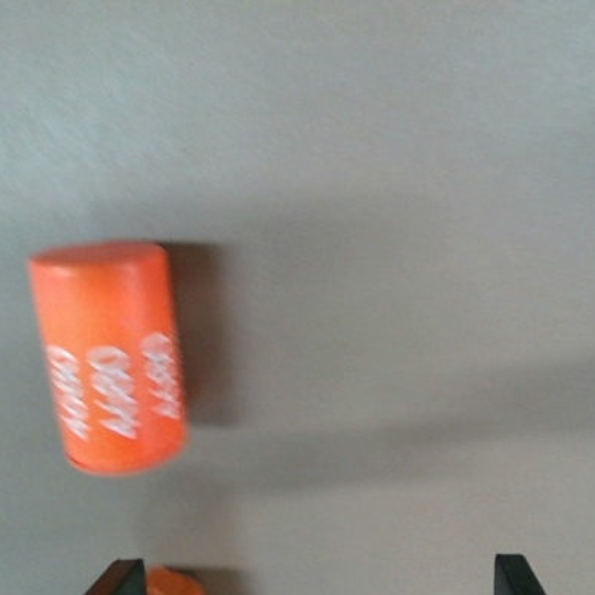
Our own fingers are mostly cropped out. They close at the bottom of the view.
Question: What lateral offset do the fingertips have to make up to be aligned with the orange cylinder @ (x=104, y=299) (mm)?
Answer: left: 78 millimeters

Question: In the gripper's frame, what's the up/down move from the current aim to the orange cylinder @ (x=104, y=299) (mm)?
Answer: up: 75 millimeters

